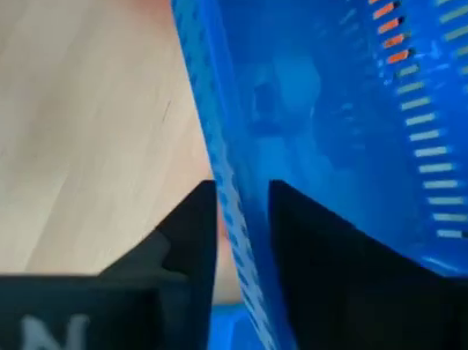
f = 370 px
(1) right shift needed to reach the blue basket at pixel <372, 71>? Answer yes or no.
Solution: yes
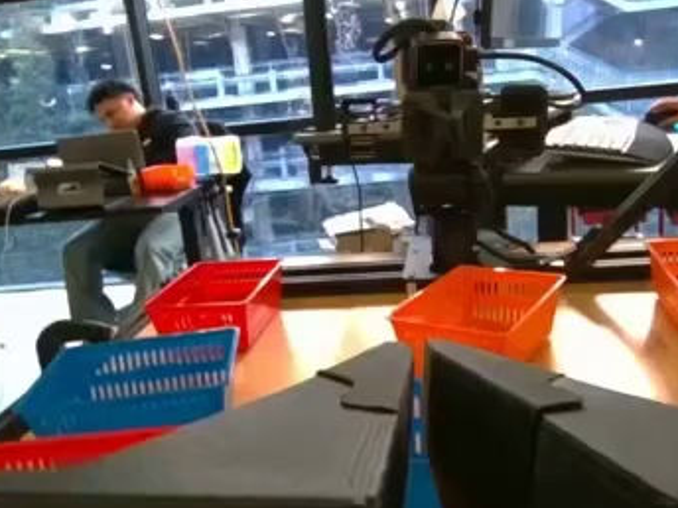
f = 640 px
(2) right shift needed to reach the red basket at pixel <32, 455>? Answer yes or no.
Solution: no
